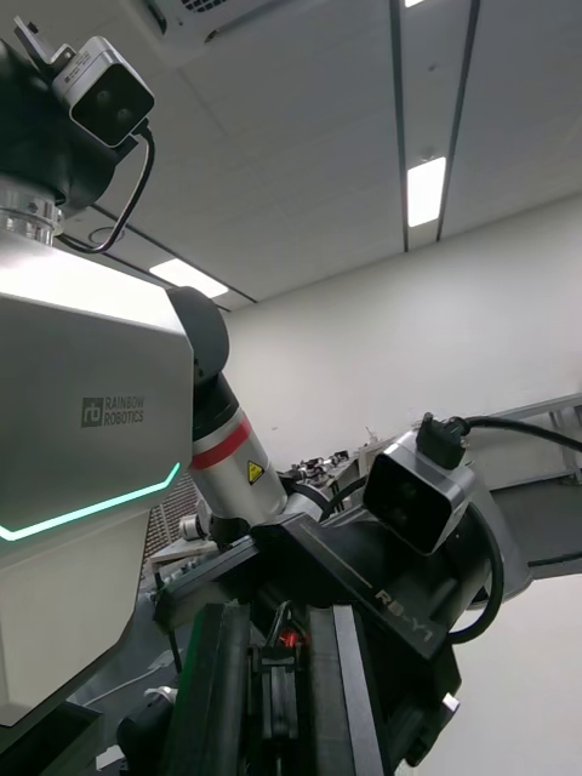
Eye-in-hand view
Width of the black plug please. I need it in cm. 2.0 centimetres.
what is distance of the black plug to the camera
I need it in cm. 20.6 centimetres.
